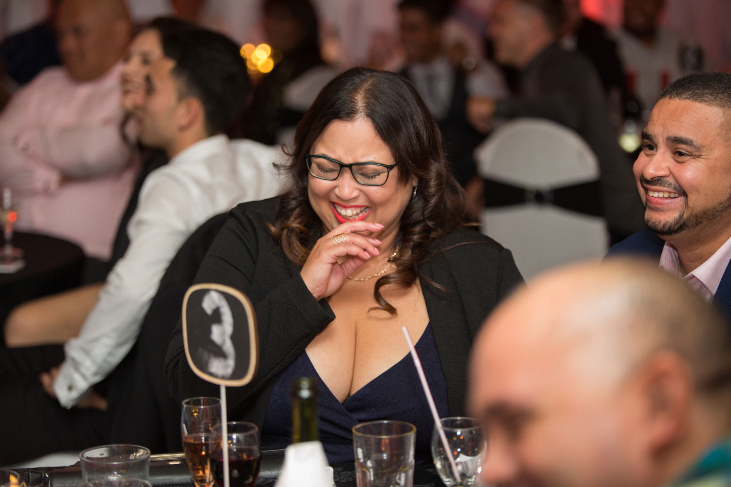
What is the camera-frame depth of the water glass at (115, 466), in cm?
200.1
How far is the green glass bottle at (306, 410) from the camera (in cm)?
182.7
